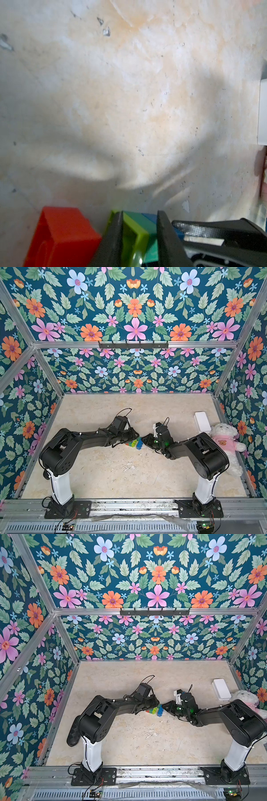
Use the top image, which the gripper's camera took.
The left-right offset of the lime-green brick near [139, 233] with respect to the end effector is 0.2 cm left.
